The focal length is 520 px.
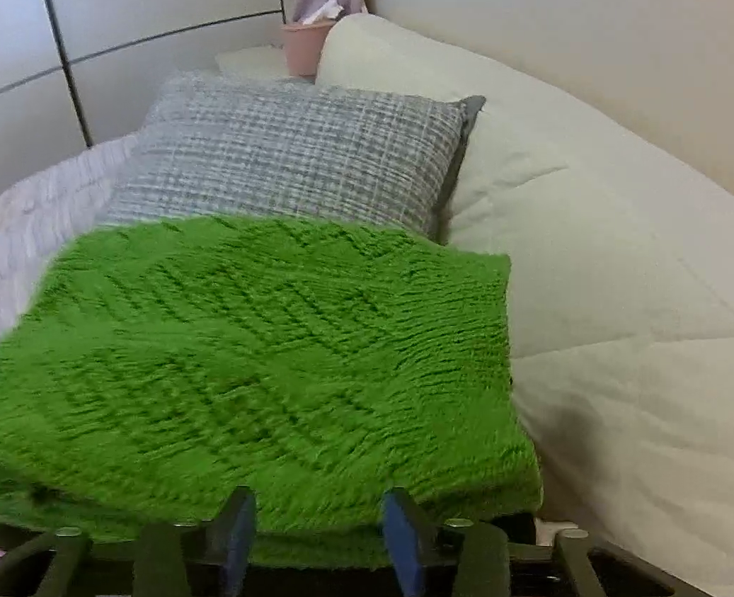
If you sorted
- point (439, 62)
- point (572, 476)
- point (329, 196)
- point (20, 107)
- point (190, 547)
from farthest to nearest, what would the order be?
point (20, 107) → point (439, 62) → point (329, 196) → point (572, 476) → point (190, 547)

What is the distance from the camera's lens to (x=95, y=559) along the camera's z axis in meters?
0.071

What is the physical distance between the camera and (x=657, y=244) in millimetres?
351

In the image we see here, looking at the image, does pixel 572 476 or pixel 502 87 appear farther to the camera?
pixel 502 87

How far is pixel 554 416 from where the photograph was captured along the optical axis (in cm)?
38.9

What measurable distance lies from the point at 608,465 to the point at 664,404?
0.203ft

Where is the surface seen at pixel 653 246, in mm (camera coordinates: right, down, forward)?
(214, -44, 352)

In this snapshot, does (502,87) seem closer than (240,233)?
No

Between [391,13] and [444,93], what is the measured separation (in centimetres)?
53.4

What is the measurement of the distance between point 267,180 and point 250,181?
1.7 cm

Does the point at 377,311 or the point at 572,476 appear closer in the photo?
the point at 377,311

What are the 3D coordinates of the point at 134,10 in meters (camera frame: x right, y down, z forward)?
(-0.709, -0.962, 1.413)

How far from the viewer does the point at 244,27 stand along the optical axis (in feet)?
5.121

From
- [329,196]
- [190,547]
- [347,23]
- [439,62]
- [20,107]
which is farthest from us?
[20,107]

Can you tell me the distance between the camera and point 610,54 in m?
0.534

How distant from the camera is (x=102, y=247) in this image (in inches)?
11.15

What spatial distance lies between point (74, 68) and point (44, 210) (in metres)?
1.070

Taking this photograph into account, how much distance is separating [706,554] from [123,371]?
0.343m

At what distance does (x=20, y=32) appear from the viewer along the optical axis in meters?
1.295

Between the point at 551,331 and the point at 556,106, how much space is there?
10.66 inches

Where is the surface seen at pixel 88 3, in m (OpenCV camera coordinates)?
(-0.850, -0.994, 1.341)

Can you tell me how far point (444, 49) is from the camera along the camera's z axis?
73.2 centimetres

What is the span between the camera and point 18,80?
1.374 metres
